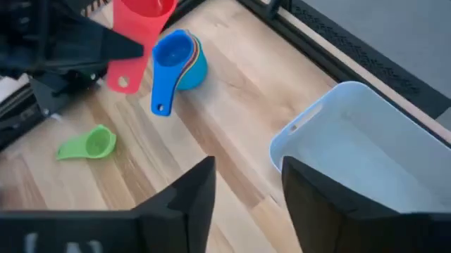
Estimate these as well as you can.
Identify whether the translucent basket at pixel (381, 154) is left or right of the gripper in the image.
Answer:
right
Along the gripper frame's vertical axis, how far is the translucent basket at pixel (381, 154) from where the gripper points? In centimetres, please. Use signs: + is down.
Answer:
8.2
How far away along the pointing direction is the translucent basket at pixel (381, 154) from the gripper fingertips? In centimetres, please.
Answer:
17.0
